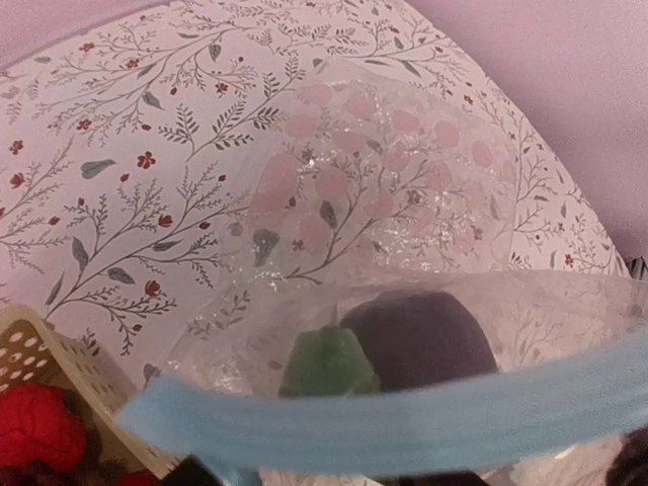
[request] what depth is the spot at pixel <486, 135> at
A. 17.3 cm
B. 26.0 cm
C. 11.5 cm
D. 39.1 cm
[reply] D
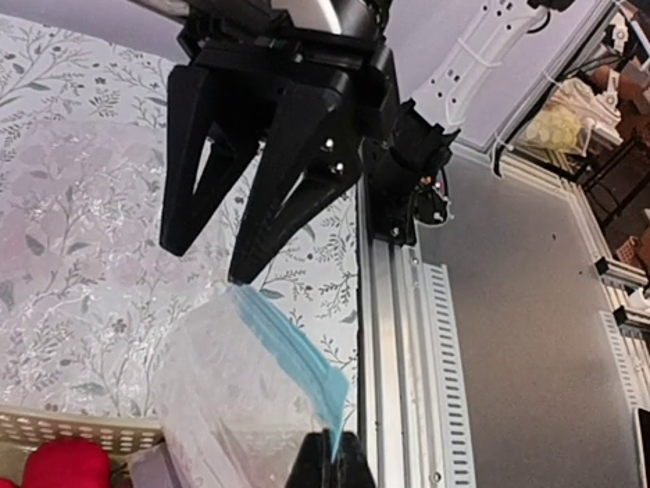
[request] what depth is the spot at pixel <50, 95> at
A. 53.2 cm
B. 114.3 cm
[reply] A
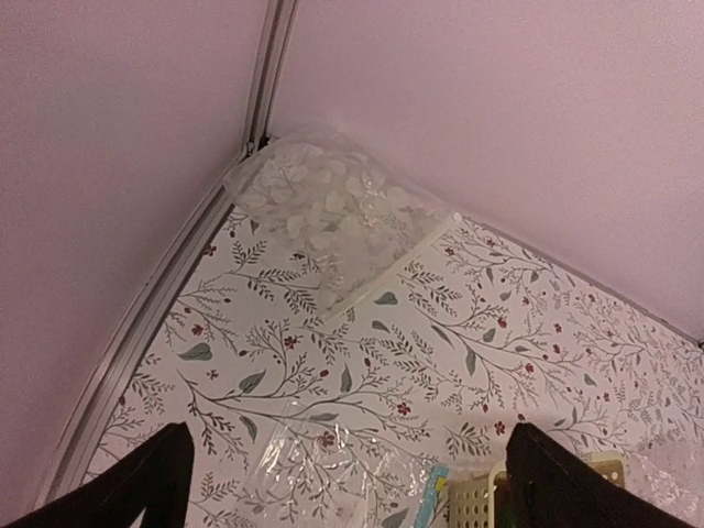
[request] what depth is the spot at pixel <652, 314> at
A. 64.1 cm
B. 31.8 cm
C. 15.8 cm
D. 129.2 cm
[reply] A
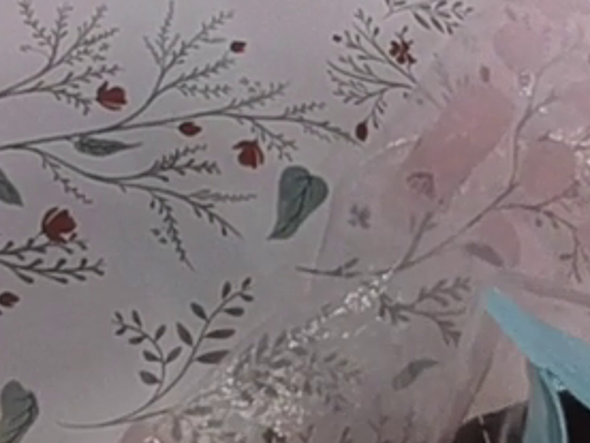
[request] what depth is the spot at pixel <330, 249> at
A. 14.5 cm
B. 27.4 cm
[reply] B
